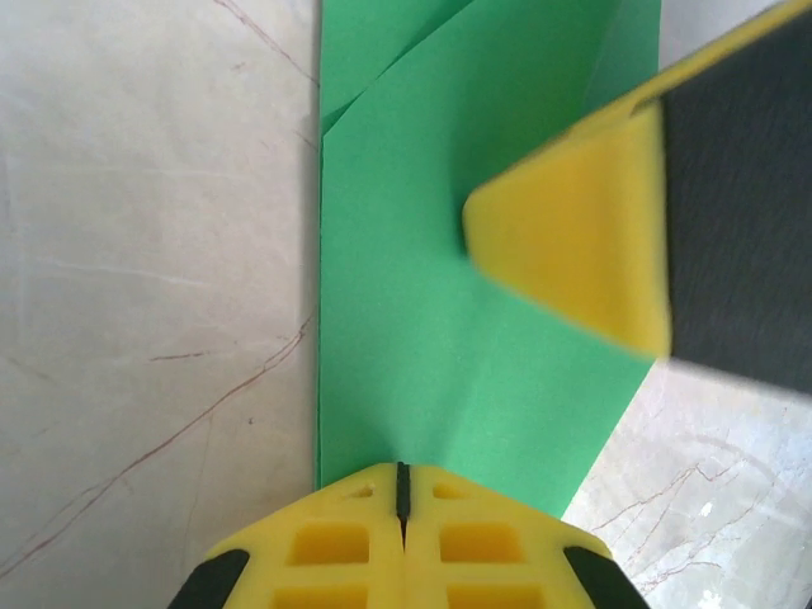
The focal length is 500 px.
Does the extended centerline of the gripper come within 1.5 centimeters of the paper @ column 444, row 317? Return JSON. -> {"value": false}
